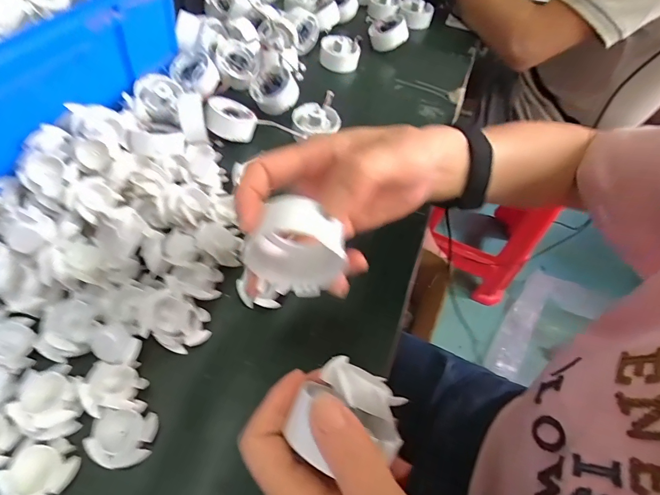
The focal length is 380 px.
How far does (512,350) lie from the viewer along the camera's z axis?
1137 mm

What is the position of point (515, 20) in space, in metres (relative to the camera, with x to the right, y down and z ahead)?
(0.279, -0.345, 0.600)

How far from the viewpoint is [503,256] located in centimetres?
110.4

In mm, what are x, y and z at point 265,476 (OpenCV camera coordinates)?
(-30, 105, 171)

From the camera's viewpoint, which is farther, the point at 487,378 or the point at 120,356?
the point at 487,378

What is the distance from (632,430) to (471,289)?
108.1 cm

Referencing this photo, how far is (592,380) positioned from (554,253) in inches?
50.18

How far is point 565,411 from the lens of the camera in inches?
10.22

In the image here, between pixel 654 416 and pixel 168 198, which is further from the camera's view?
pixel 168 198

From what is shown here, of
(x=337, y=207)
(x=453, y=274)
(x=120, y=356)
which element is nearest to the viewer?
(x=337, y=207)

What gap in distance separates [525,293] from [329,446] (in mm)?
1226

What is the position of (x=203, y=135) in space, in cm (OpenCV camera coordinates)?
(-13.8, -12.1, 39.9)

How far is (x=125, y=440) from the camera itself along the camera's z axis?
24.4 cm

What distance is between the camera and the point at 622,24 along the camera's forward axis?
57.3 cm

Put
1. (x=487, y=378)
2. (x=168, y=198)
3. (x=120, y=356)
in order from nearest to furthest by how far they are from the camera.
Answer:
1. (x=120, y=356)
2. (x=168, y=198)
3. (x=487, y=378)

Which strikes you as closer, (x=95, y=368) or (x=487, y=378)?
(x=95, y=368)

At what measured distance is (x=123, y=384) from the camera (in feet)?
0.849

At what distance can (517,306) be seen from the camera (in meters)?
1.205

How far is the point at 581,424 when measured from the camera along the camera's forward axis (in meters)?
0.248

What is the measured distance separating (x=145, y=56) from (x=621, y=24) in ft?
2.130

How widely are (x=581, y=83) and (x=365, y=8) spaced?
0.427 metres

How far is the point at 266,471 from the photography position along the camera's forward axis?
0.172 meters

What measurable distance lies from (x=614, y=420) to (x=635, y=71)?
27.65 inches
